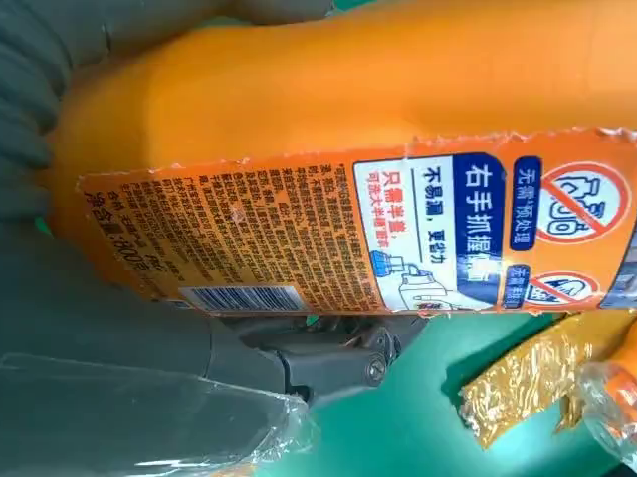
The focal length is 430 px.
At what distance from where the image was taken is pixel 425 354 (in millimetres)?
309

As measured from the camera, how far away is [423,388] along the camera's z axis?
332mm

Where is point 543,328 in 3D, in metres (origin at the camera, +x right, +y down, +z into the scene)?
(0.190, 0.076, 0.349)

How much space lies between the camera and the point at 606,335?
0.39m

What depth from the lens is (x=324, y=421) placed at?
30.9 cm

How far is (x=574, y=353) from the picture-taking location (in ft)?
1.25

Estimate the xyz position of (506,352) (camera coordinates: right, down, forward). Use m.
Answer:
(0.157, 0.096, 0.349)

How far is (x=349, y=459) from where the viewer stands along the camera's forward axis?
1.128ft

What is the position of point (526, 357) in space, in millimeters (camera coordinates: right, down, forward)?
(176, 101, 350)

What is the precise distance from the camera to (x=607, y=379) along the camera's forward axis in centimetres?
38.2

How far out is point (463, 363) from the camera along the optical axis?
0.33 meters

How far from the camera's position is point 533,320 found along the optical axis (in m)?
0.34
